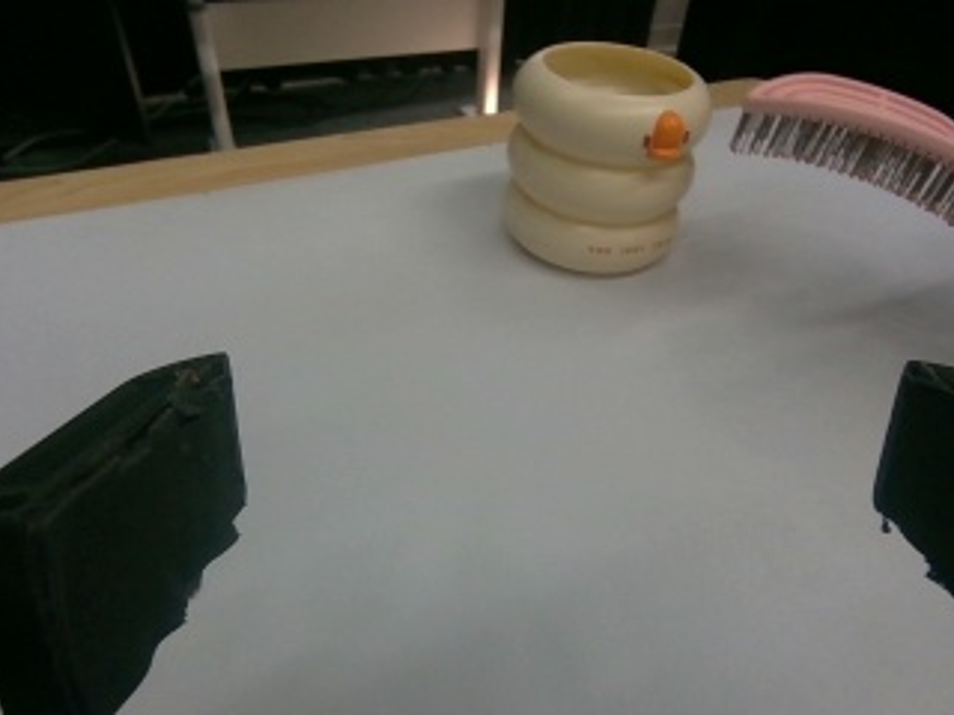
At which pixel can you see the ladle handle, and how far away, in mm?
Ladle handle not visible
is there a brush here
Yep
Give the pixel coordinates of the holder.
(603, 153)
